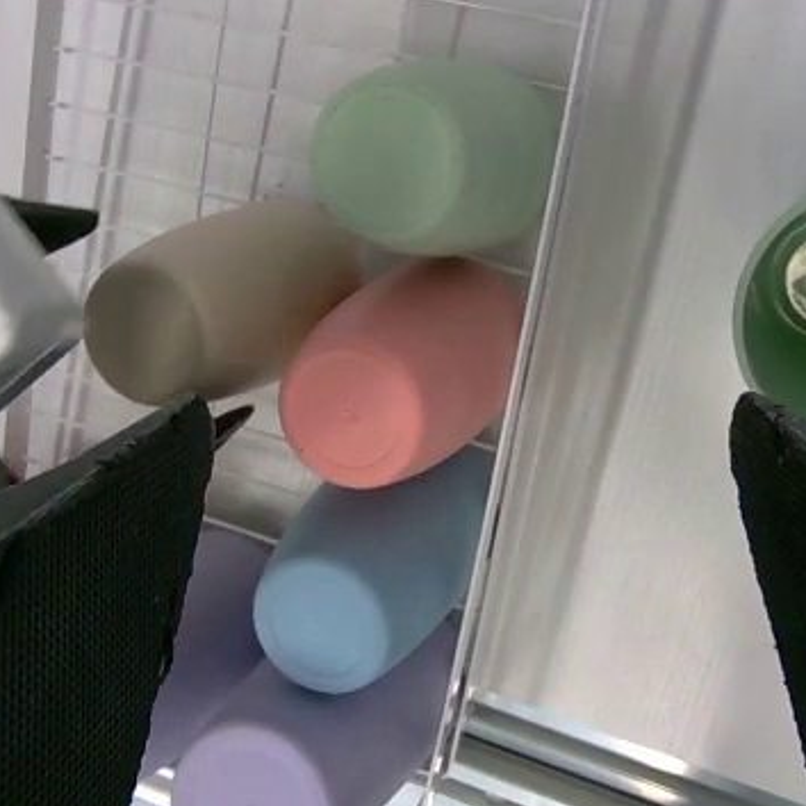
Gripper shoves the beige cup near 206,313 sideways, camera view: which way does it go, left or right?
A) right
B) left
Answer: B) left
To make more packing room between the gripper and the beige cup near 206,313, which direction should the beige cup near 206,313 be pushed, as seen from the camera, right or left?
A) right
B) left
Answer: B) left
